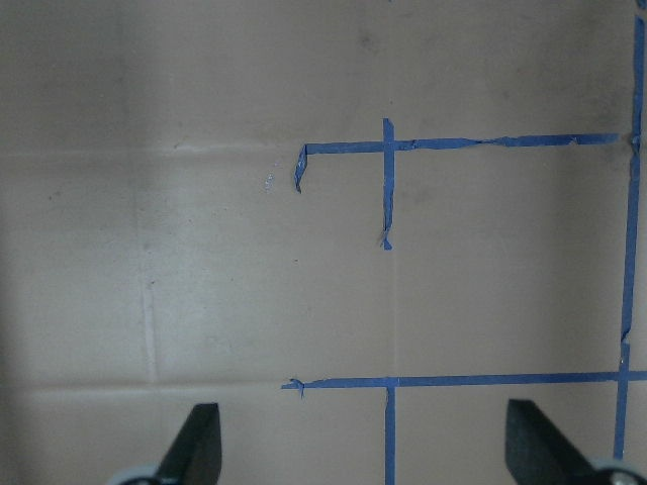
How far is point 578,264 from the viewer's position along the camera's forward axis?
0.472 meters

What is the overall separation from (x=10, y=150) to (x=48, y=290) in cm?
14.5

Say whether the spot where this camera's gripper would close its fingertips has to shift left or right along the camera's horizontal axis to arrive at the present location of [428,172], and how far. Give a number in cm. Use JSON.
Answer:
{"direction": "right", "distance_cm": 8.9}

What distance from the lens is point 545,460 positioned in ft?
0.389

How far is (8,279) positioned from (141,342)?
0.491 ft

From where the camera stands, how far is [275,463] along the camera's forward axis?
505 millimetres

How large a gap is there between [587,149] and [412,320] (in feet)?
0.787

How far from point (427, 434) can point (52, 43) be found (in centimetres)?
54.5

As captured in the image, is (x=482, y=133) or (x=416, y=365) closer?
(x=482, y=133)

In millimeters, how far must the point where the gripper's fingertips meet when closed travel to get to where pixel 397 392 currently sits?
353

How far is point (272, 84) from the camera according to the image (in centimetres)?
45.3

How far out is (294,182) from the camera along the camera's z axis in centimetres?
46.5

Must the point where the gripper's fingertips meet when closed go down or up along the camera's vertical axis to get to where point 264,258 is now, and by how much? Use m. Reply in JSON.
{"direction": "up", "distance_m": 0.042}

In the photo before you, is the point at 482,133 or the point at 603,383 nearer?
the point at 482,133

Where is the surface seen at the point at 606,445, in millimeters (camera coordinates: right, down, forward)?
(298, 215, 496)

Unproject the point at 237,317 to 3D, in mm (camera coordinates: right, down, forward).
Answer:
(-91, 78, 484)

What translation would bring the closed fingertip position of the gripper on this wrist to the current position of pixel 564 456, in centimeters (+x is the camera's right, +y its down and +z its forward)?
(4.5, -0.6, -4.8)

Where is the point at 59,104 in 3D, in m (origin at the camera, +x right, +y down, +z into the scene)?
(-0.260, -0.135, 0.458)

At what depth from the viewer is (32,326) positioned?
0.488m

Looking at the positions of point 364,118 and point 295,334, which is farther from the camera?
point 295,334

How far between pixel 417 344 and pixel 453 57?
0.285 meters

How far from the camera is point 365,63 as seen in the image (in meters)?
0.450

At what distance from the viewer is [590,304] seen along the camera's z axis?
47.7 centimetres

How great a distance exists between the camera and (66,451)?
507 mm

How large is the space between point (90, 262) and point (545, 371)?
18.93 inches
